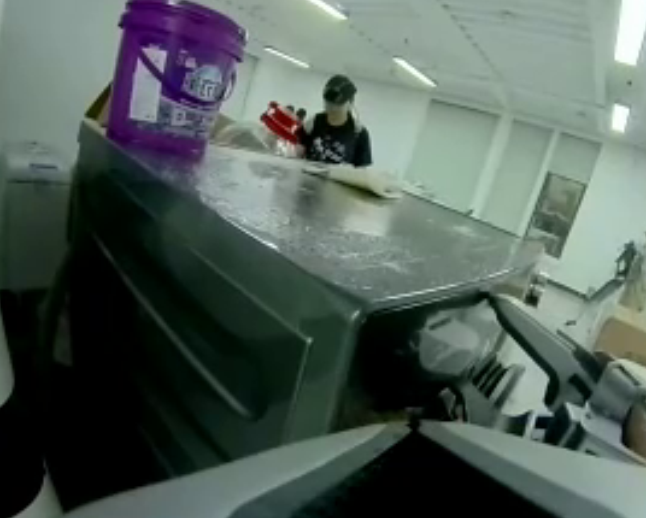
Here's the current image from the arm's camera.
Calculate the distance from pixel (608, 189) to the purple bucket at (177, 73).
507 cm
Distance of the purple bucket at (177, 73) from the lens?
40 cm
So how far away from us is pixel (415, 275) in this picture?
22 cm
